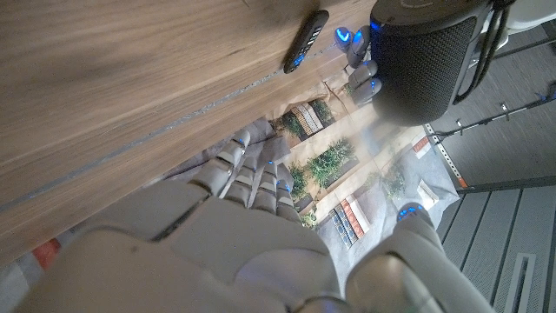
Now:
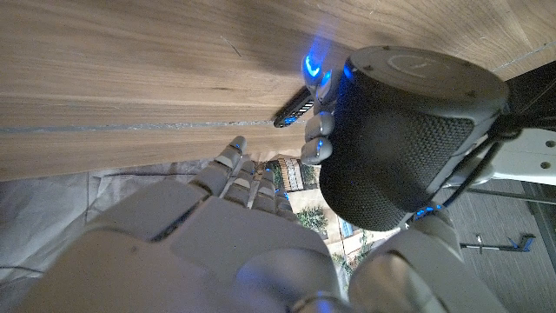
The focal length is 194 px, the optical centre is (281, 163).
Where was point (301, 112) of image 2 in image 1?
[309, 46]
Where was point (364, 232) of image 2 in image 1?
[391, 144]
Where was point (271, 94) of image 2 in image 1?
[278, 38]
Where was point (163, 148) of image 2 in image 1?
[194, 138]
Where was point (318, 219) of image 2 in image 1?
[345, 149]
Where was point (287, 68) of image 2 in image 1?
[290, 0]
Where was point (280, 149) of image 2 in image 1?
[288, 99]
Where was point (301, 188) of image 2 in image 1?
[320, 127]
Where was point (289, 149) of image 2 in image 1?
[297, 96]
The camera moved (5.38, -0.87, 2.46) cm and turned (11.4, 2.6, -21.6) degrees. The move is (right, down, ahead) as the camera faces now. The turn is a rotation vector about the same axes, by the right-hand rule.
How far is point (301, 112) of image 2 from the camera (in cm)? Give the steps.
In image 1: (309, 46)
Lens distortion: small, but non-square pixels can throw off triangulation
Depth ≈ 37.8 cm
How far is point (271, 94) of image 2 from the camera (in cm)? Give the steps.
In image 1: (278, 38)
Lens distortion: small, but non-square pixels can throw off triangulation
Depth ≈ 32.3 cm
